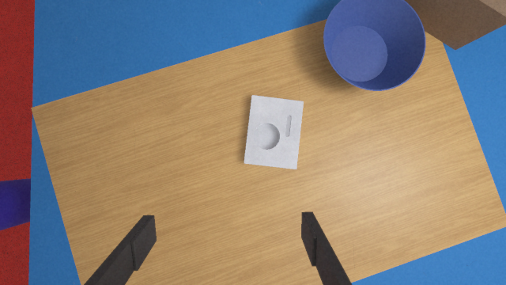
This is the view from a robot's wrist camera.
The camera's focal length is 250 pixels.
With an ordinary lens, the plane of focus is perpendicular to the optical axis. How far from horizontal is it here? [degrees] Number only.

4

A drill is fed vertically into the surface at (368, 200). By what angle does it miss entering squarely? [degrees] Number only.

0

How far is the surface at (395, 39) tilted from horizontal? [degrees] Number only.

60

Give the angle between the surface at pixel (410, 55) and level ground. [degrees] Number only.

61

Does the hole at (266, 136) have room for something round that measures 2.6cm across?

Yes

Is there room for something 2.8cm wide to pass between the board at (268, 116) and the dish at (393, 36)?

Yes

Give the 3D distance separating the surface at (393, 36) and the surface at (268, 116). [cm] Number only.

23.4

